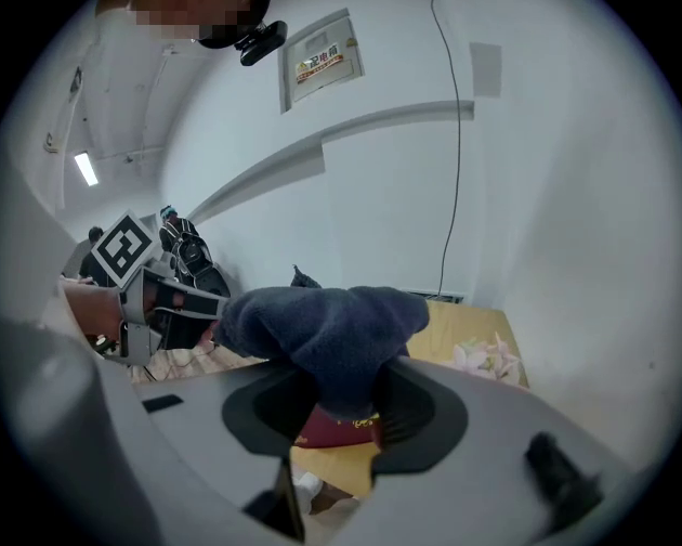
(1) what is distance of the spot at pixel 284,297 to the camera
Give it in cm. Leave out the unit.
Solution: 9.1
(2) Find the cloth. Give the pixel, then the depth in cm.
Solution: 329,332, 7.8 cm
